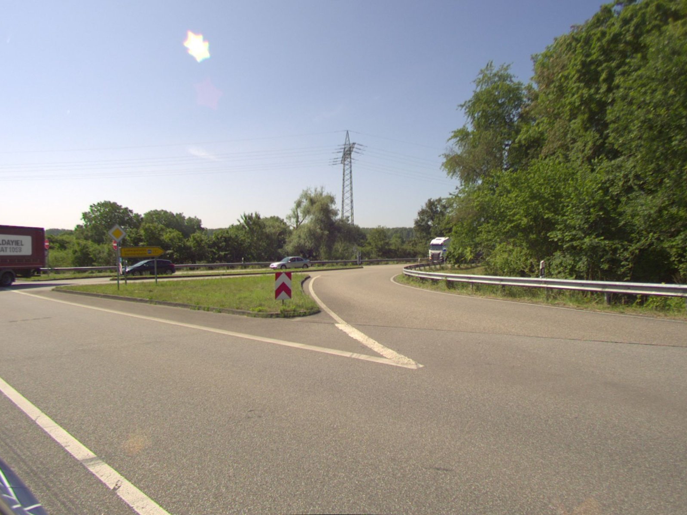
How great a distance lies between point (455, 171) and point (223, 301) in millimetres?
30958

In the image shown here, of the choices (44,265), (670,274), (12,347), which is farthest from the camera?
(44,265)

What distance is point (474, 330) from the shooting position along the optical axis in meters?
8.79

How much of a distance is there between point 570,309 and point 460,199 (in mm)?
27929

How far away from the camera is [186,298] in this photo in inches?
594

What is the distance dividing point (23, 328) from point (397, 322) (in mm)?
8603

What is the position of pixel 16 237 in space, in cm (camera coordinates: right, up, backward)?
(-2035, 117, -2636)

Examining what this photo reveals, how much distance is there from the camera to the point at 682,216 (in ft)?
52.4

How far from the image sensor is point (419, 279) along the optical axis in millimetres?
23612

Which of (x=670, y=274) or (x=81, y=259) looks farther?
(x=81, y=259)

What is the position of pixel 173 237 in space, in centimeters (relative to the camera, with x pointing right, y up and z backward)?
(-2149, 245, -5376)

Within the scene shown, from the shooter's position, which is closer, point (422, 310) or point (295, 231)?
point (422, 310)

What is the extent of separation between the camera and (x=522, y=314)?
11213mm

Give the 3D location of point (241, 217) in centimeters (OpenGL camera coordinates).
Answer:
(-1467, 553, -6140)

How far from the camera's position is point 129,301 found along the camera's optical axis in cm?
1576

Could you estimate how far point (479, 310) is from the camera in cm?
1208

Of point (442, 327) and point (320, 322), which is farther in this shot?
point (320, 322)

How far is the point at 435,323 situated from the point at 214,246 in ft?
169

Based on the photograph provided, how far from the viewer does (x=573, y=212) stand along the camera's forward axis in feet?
68.2

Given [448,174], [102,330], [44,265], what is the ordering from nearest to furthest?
[102,330] < [44,265] < [448,174]

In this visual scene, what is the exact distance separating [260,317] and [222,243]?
48.9 metres

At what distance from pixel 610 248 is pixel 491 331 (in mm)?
11835

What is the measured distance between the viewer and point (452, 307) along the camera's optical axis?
1301 cm
